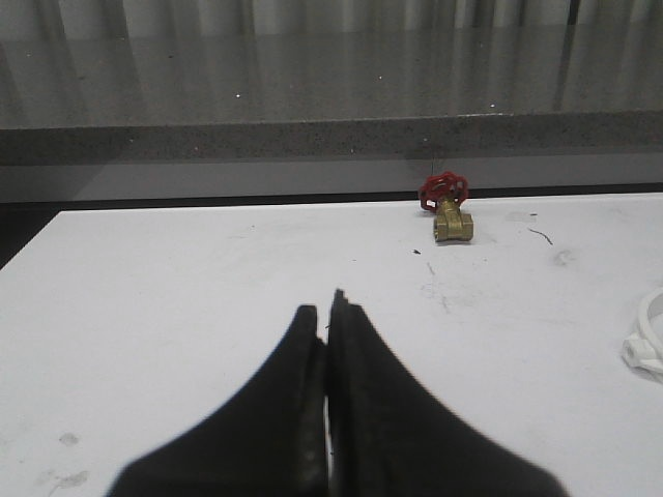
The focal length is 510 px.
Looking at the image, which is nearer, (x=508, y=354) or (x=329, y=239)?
(x=508, y=354)

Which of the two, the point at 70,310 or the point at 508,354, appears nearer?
the point at 508,354

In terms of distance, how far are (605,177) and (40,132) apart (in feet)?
2.015

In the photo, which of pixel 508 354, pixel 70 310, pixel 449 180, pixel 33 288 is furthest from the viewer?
pixel 449 180

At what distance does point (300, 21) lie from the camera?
1079 mm

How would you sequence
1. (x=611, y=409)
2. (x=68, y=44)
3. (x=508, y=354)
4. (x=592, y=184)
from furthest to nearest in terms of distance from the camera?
(x=68, y=44) → (x=592, y=184) → (x=508, y=354) → (x=611, y=409)

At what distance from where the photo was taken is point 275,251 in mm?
488

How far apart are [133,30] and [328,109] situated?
71.4cm

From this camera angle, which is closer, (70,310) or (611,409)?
(611,409)

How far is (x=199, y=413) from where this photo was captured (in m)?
0.317

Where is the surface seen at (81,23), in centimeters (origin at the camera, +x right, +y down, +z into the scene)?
(-52.8, -42.6, 107.8)

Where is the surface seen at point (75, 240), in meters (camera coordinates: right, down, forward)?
(-0.259, 0.015, 0.515)

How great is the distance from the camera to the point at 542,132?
1.770 feet

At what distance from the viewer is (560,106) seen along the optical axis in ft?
1.810

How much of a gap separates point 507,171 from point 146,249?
0.392 metres

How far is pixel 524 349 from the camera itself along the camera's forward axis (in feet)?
1.178

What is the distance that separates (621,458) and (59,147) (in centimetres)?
56.5

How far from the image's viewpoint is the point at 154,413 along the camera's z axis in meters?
0.318

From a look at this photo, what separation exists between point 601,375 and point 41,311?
0.418 metres

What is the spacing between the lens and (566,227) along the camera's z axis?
513 millimetres

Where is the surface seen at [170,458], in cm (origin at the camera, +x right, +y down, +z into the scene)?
(-2.0, 2.8, 6.2)

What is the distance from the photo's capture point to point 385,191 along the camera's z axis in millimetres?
579

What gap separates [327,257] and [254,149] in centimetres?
15.8
